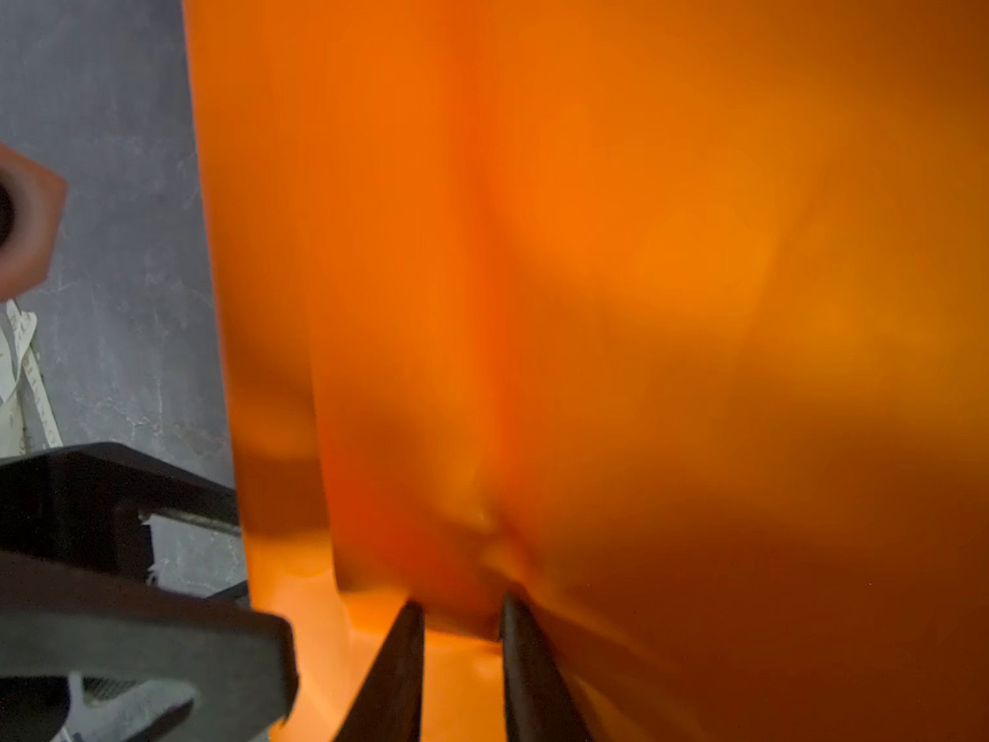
Right or left: which way to slide the gripper toward the ribbon at pixel column 10, row 379? Tell me briefly. Left!
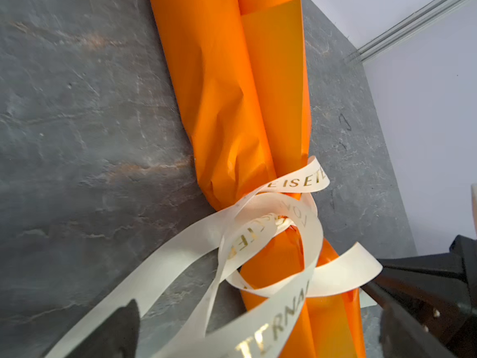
Right or left: which way to slide the gripper toward the cream ribbon at pixel column 275, row 221? Tell me briefly. Right!
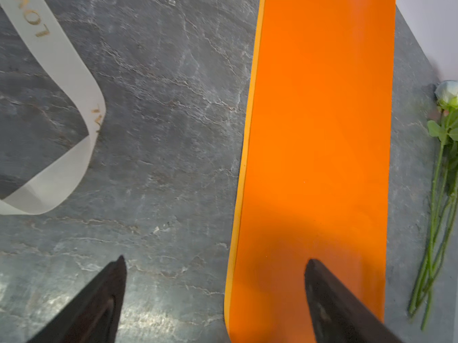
Right or left: which way to slide the gripper toward the white ribbon at pixel column 63, row 60? Tell me briefly. Left!
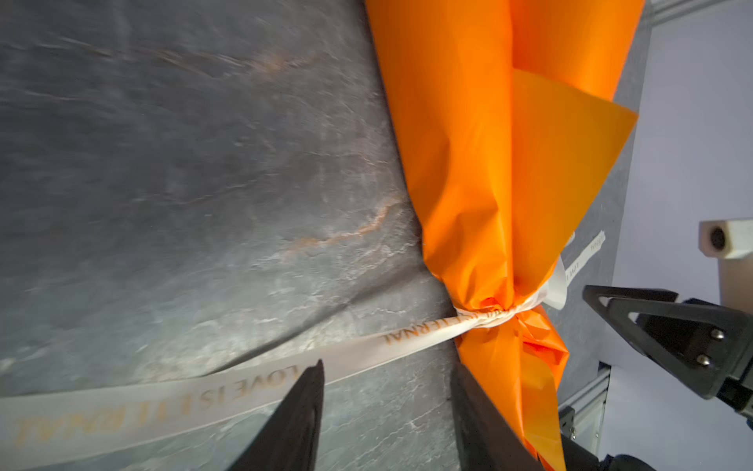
Right or left: which way to slide the gripper toward the white printed ribbon at pixel column 489, row 316? Tell me briefly. Right!
